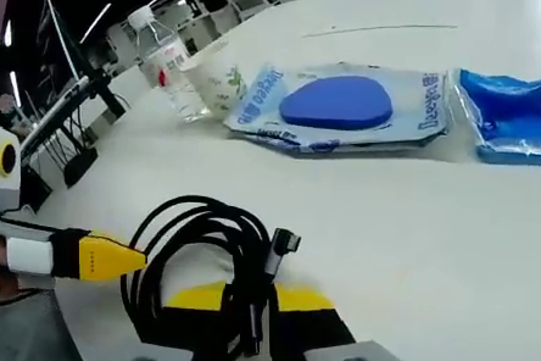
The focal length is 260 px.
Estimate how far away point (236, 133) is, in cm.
27.8
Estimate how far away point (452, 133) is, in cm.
14.7
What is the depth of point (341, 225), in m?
0.146
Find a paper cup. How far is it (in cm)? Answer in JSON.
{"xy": [215, 76], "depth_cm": 26.7}
